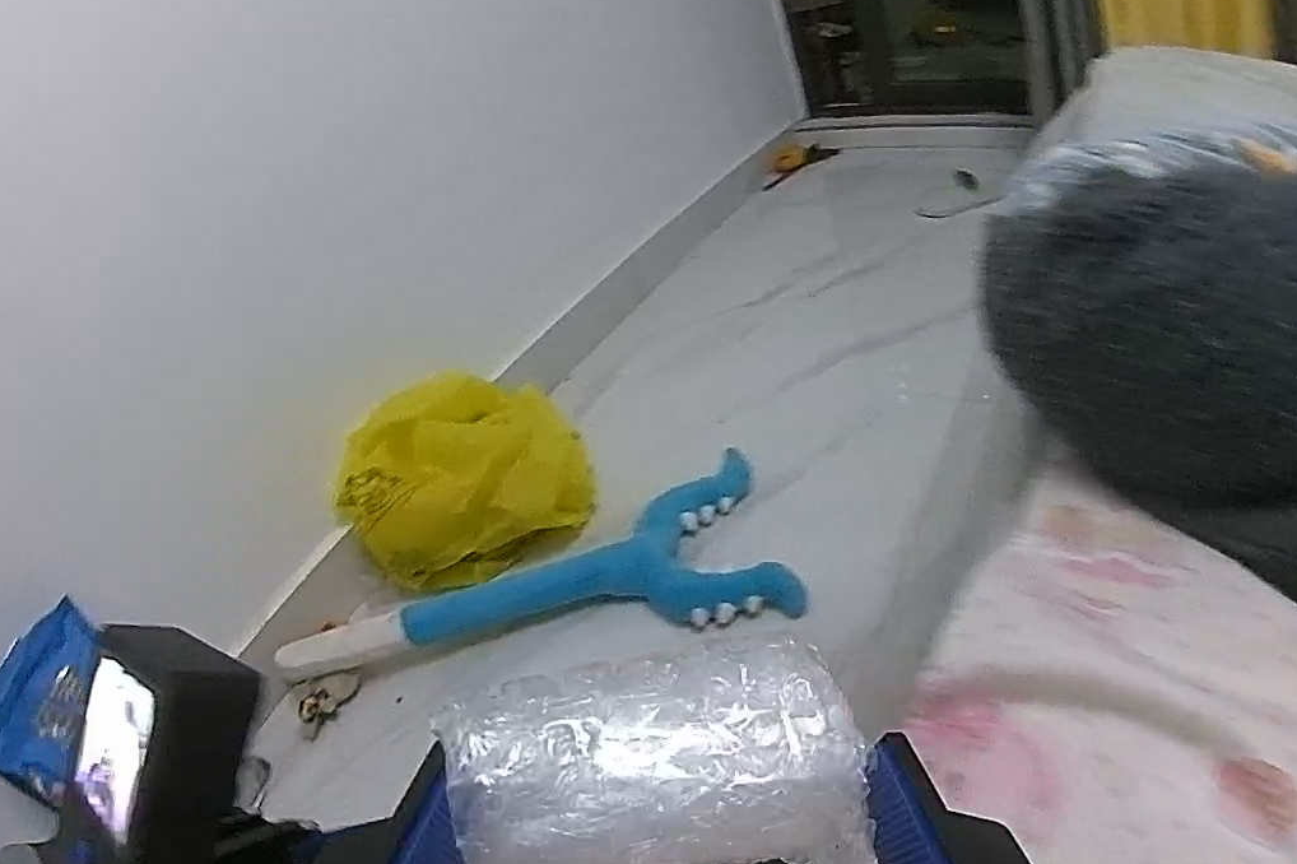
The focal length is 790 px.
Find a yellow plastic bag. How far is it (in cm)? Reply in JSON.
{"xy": [461, 475], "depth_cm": 95.9}
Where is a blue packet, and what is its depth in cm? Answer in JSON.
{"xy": [22, 729], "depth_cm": 59.8}
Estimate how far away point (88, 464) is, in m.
0.701
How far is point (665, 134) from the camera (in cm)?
152.4
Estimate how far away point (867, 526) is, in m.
0.905
